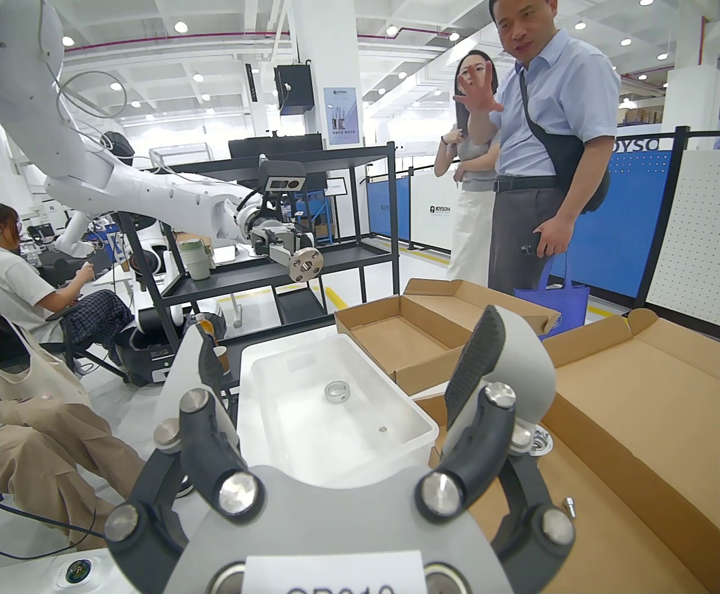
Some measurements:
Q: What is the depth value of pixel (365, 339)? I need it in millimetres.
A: About 696 millimetres from the camera.
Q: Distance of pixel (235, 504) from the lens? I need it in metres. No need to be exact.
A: 0.05 metres from the camera.
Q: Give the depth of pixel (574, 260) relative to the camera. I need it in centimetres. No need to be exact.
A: The depth is 202 centimetres.
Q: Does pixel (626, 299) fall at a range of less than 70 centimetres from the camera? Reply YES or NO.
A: NO
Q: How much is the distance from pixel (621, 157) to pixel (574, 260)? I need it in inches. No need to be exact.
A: ~31 inches
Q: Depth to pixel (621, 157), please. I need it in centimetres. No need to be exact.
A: Somewhere near 156 centimetres.
